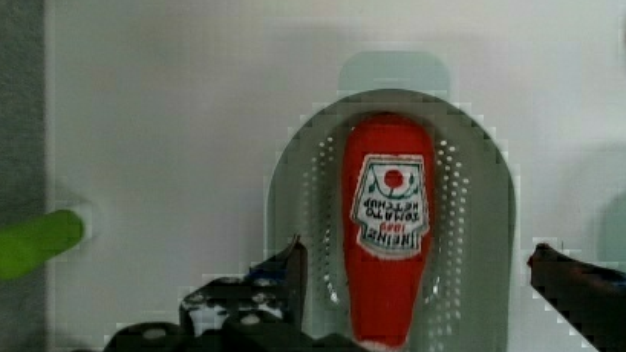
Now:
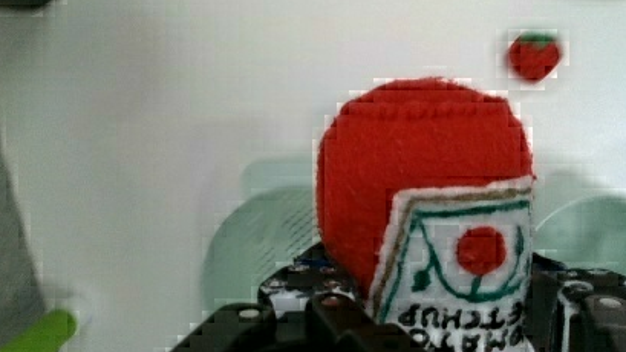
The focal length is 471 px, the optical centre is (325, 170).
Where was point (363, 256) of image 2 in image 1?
moved
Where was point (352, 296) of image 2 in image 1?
on the gripper
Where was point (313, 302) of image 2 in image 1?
on the gripper
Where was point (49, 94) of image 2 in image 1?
out of view
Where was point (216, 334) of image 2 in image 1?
on the gripper
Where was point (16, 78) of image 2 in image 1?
out of view
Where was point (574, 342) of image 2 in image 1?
on the gripper
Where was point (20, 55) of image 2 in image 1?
out of view
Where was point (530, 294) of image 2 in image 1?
on the gripper
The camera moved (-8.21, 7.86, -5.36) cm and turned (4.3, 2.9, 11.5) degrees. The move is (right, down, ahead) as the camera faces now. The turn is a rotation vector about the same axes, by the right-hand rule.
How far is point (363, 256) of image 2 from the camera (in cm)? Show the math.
Same point in image 1: it moved, so can't triangulate
Depth ≈ 13.7 cm
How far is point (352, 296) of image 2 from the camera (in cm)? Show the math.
Same point in image 1: it moves with the camera, so can't triangulate
Depth ≈ 11.6 cm
